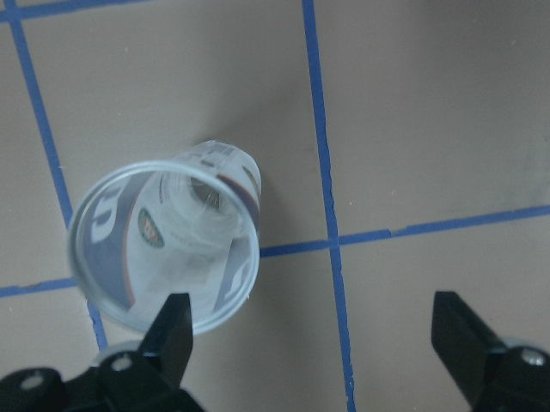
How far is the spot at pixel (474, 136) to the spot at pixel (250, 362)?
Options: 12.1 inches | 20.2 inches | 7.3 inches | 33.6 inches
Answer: 12.1 inches
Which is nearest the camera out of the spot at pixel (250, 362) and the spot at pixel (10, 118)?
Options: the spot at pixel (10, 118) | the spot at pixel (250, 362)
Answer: the spot at pixel (10, 118)
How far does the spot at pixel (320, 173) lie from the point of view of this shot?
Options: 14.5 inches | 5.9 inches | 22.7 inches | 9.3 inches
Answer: 14.5 inches
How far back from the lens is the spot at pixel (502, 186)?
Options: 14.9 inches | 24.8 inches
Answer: 14.9 inches
